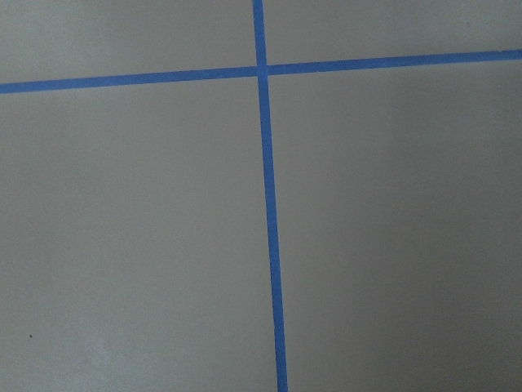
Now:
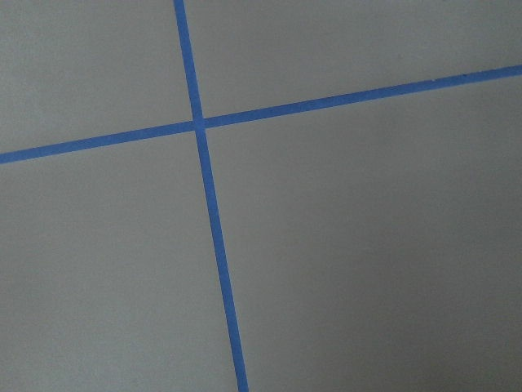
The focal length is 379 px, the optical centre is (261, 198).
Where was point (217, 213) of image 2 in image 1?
[269, 160]
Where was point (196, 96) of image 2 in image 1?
[262, 42]
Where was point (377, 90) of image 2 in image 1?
[442, 55]
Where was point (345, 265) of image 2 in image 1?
[391, 225]
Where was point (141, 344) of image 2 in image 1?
[180, 280]
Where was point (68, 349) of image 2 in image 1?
[108, 278]
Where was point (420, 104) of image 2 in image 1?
[484, 73]
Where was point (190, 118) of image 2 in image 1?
[254, 64]
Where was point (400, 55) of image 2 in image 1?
[469, 22]
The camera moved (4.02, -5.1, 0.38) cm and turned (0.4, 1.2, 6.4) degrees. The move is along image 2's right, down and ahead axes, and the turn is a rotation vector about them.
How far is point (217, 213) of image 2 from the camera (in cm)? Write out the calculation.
Match in image 1: (269, 160)
Lens distortion: small
With the camera's turn undone = (269, 160) rotated by (-0.4, -1.2, -6.4) degrees = (257, 162)
Shift in y = 162 - 213 = -51 px
Pixels from centre = 162 - 198 = -36 px
Depth = (focal length * move down - pixels from centre * move ahead) / shift = (379 * (-5.1) - (-36) * 0.38) / (-51) = (-1932.9 - (-13.68)) / (-51) = -1919.22 / (-51) = 37.6 cm
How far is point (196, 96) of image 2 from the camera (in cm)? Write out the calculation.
Match in image 1: (262, 42)
Lens distortion: small
With the camera's turn undone = (262, 42) rotated by (-0.4, -1.2, -6.4) degrees = (237, 46)
Shift in y = 46 - 96 = -50 px
Pixels from centre = 46 - 198 = -152 px
Depth = (focal length * move down - pixels from centre * move ahead) / shift = (379 * (-5.1) - (-152) * 0.38) / (-50) = (-1932.9 - (-57.76)) / (-50) = -1875.14 / (-50) = 37.5 cm
